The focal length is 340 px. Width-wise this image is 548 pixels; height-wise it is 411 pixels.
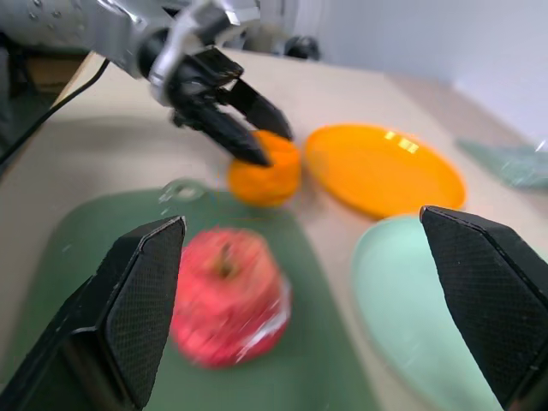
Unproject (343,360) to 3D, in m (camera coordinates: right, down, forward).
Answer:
(0.051, 0.106, 0.229)

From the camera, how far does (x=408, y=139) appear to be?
47.1 centimetres

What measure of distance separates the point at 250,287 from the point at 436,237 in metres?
0.113

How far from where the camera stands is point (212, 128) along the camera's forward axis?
0.270 metres

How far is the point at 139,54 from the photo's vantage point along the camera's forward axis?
0.277 m

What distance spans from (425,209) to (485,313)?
3.6cm

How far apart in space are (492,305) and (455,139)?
1.887 feet

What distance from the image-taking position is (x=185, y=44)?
0.255 meters

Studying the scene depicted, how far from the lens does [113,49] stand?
0.278m

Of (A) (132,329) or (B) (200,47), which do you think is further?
(B) (200,47)

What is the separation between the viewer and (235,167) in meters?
0.289

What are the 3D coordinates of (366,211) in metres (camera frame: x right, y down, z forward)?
(0.101, 0.006, 0.348)

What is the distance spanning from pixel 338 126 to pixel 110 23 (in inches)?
12.45

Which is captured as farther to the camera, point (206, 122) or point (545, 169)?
point (545, 169)

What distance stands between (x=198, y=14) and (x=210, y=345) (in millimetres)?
226

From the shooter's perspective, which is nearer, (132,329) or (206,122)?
(132,329)

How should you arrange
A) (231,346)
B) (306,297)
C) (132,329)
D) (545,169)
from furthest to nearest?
(545,169) → (306,297) → (231,346) → (132,329)

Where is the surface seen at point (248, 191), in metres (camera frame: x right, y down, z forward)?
(-0.018, -0.012, 0.294)

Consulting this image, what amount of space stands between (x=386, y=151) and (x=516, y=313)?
436 mm

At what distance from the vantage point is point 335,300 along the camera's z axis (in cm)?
26.7

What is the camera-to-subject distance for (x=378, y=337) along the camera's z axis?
23.9cm

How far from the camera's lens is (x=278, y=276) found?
0.201 m

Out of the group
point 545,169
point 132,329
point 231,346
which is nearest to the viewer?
point 132,329
